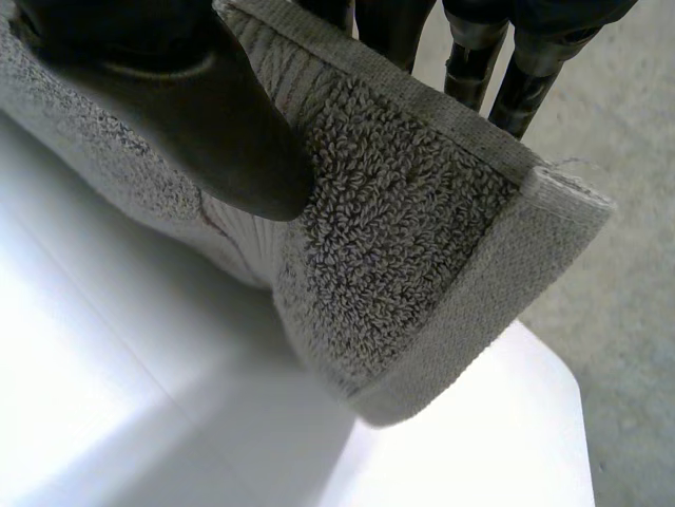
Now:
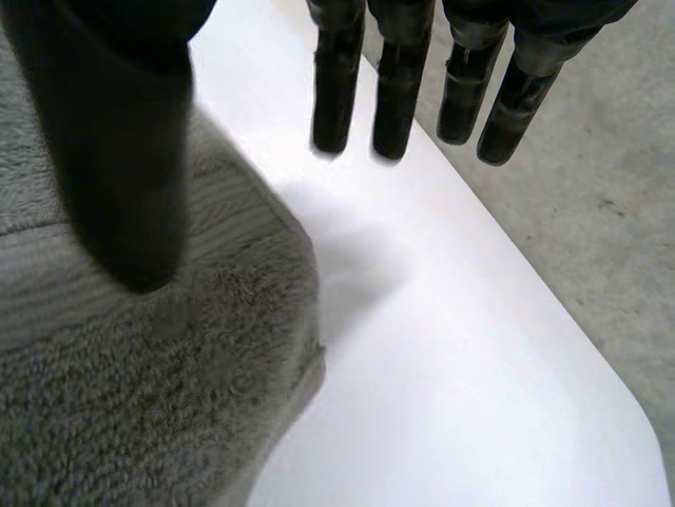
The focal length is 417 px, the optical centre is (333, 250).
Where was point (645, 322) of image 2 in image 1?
[554, 301]
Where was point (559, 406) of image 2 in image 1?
[495, 368]
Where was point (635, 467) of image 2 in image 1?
[558, 403]
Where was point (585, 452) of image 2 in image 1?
[517, 396]
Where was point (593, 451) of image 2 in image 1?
[523, 395]
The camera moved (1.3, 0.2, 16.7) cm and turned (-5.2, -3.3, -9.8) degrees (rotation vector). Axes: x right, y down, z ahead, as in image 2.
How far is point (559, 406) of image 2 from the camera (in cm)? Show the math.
Match in image 1: (495, 368)
Lens distortion: small
Corrected for the turn = (495, 368) rotated by (5.2, 3.3, 9.8) degrees = (499, 358)
Shift in x = 499 - 559 = -60 px
Pixels from centre = 499 - 333 = 166 px
Depth = (focal length * move right - pixels from centre * move ahead) / shift = (417 * 1.3 - 166 * 16.7) / (-60) = (542.1 - 2772.2) / (-60) = -2230.1 / (-60) = 37.2 cm
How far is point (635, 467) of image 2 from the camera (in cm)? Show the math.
Match in image 1: (558, 403)
Lens distortion: small
Corrected for the turn = (558, 403) rotated by (5.2, 3.3, 9.8) degrees = (555, 403)
Shift in x = 555 - 635 = -80 px
Pixels from centre = 555 - 333 = 222 px
Depth = (focal length * move right - pixels from centre * move ahead) / shift = (417 * 1.3 - 222 * 16.7) / (-80) = (542.1 - 3707.4) / (-80) = -3165.3 / (-80) = 39.6 cm
